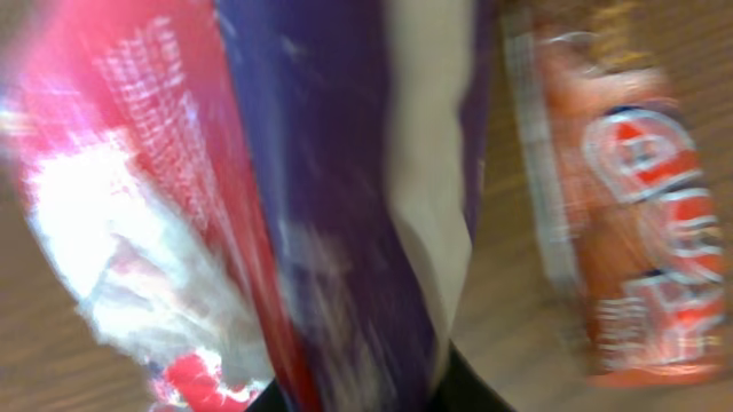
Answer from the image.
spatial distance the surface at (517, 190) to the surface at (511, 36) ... 68 mm.
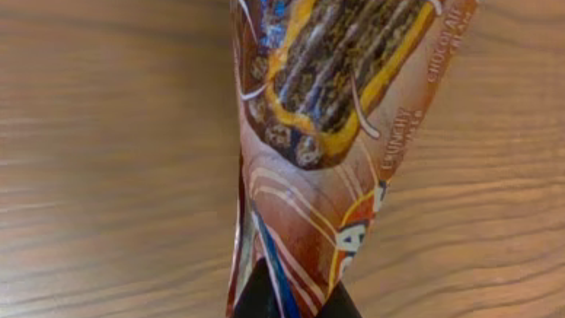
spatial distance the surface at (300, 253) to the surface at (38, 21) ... 154 mm.
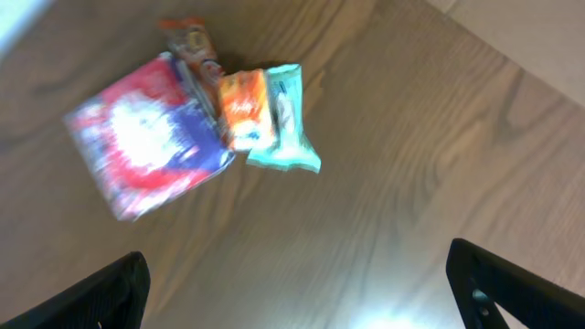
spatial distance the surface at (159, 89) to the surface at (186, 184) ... 104 mm.
